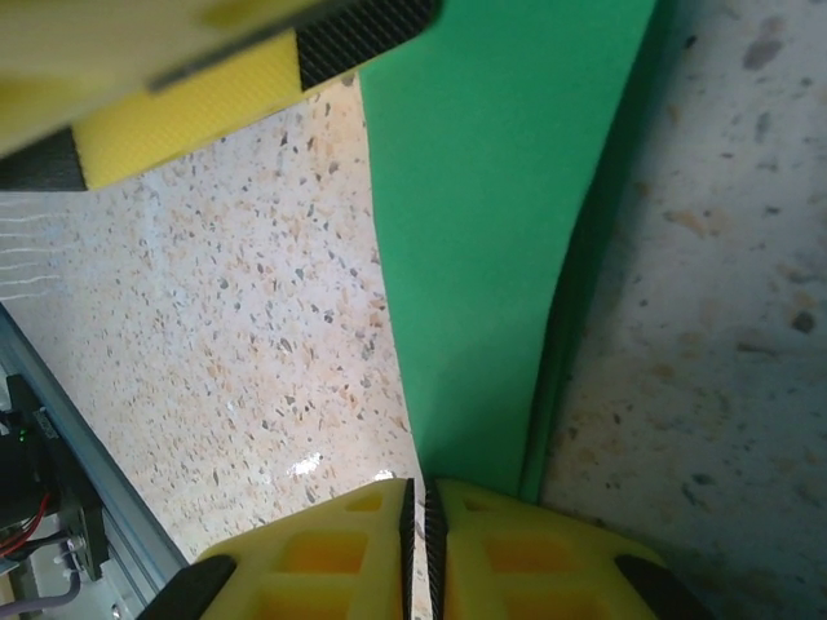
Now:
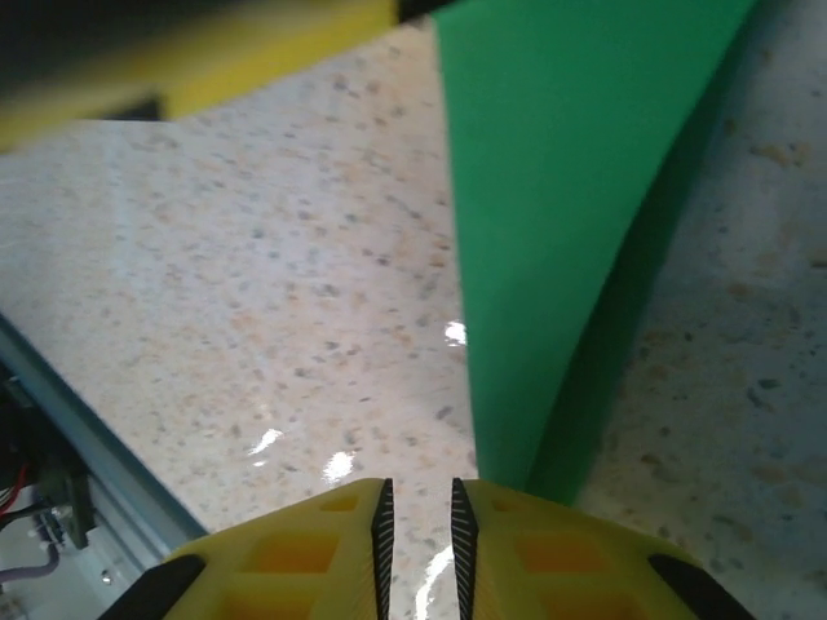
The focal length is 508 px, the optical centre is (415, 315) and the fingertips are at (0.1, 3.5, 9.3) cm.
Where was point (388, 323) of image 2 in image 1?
[337, 382]
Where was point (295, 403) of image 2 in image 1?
[262, 455]
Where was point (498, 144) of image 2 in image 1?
[418, 201]
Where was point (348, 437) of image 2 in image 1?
[309, 494]
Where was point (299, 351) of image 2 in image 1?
[263, 403]
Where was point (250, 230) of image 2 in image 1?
[217, 280]
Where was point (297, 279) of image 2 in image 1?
[258, 331]
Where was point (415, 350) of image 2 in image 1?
[361, 412]
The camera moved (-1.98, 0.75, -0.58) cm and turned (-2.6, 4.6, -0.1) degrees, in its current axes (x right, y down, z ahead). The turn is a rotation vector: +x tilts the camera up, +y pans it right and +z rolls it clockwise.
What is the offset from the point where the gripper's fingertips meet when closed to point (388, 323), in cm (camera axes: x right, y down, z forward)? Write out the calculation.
Match in image 1: (337, 382)
Lens distortion: small
With the camera's turn undone = (337, 382) rotated by (2.6, -4.6, 0.1) degrees = (295, 359)
Parallax in x = 295 - 388 = -93 px
Pixels from centre = 295 - 415 = -120 px
Depth = (focal length × move right - pixels from centre × move ahead) / parallax = (508 × (-1.98) - (-120) × (-0.58)) / (-93) = (-1005.84 - 69.6) / (-93) = -1075.44 / (-93) = 11.6 cm
Right of the camera = (x - centre x) × depth / focal length = (388 - 415) × 11.6 / 508 = -0.6 cm
Down from the camera = (y - centre y) × depth / focal length = (323 - 315) × 11.6 / 508 = 0.2 cm
From the fingertips = (right, down, depth) - fingertips = (-0.6, 0.2, 11.6) - (0.1, 3.5, 9.3) = (-0.7, -3.3, 2.3) cm
Between the fingers? no
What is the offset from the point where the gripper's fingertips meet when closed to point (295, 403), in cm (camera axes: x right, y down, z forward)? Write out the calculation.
Match in image 1: (262, 455)
Lens distortion: small
With the camera's turn undone = (262, 455) rotated by (2.6, -4.6, 0.1) degrees = (218, 434)
Parallax in x = 218 - 295 = -77 px
Pixels from centre = 218 - 415 = -197 px
Depth = (focal length × move right - pixels from centre × move ahead) / parallax = (508 × (-1.98) - (-197) × (-0.58)) / (-77) = (-1005.84 - 114.26) / (-77) = -1120.1 / (-77) = 14.5 cm
Right of the camera = (x - centre x) × depth / focal length = (295 - 415) × 14.5 / 508 = -3.4 cm
Down from the camera = (y - centre y) × depth / focal length = (403 - 315) × 14.5 / 508 = 2.5 cm
From the fingertips = (right, down, depth) - fingertips = (-3.4, 2.5, 14.5) - (0.1, 3.5, 9.3) = (-3.5, -1.0, 5.2) cm
Between the fingers? no
